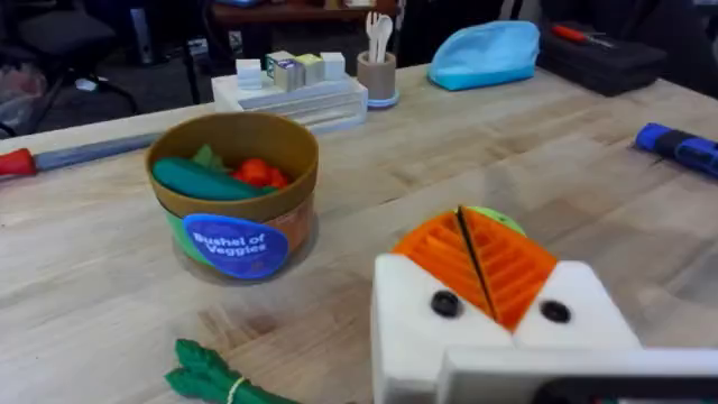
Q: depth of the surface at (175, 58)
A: Roughly 3000 millimeters
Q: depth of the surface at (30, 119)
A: Roughly 2107 millimeters
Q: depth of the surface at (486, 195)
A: Roughly 476 millimeters
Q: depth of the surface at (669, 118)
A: Roughly 681 millimeters
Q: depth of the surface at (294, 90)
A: Roughly 540 millimeters
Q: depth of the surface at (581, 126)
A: Roughly 634 millimeters
